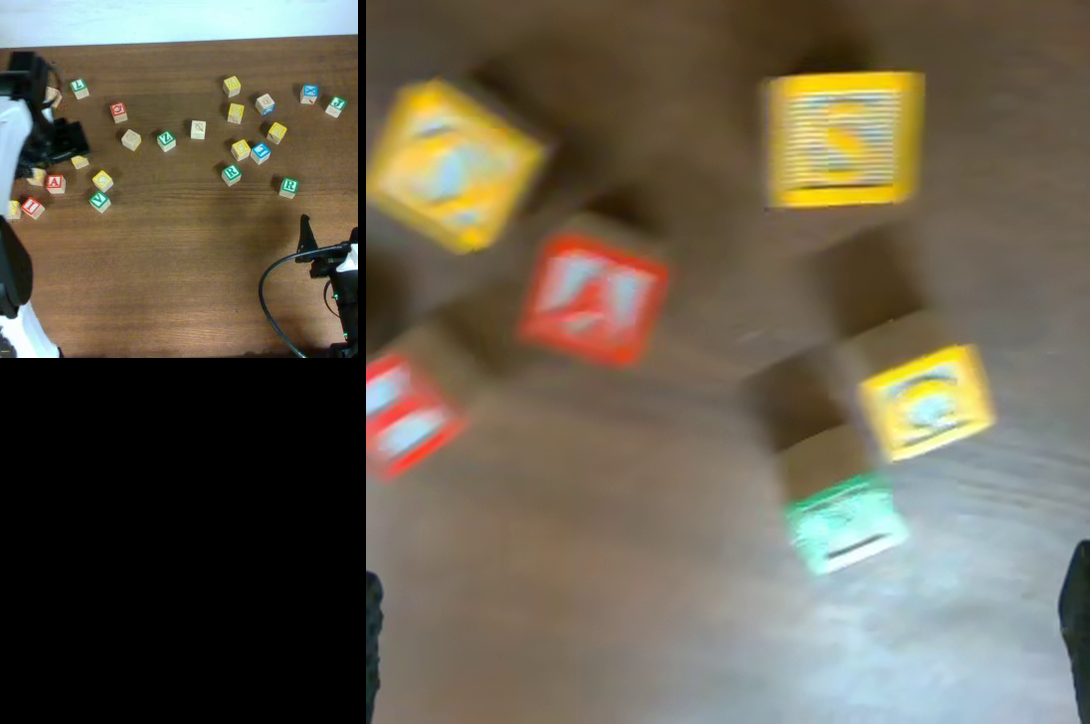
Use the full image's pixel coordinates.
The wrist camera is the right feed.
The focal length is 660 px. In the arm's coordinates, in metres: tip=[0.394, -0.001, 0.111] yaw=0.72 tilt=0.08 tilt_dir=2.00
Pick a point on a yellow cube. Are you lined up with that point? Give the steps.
Yellow cube: at (845, 137)
Spot straight below the gripper: (690, 326)
Offset right in the picture ≈ 0.036 m
Offset up in the picture ≈ 0.060 m
Picture right, in the arm's axes = (cos(yaw), sin(yaw)) = (cos(0.72), sin(0.72)) = (0.752, 0.659)
Picture up, in the arm's axes = (-sin(yaw), cos(yaw)) = (-0.659, 0.752)
Move = offset right · picture right + offset up · picture up = 0.036 · (0.752, 0.659) + 0.060 · (-0.659, 0.752) = (-0.012, 0.069) m
Target = tip + move = (0.394, -0.001) + (-0.012, 0.069) = (0.382, 0.068) m
Length of the move = √((-0.012)² + 0.069²) = 0.070 m
Lined up (within 0.02 m)? 0.070 ≥ 0.02, so no
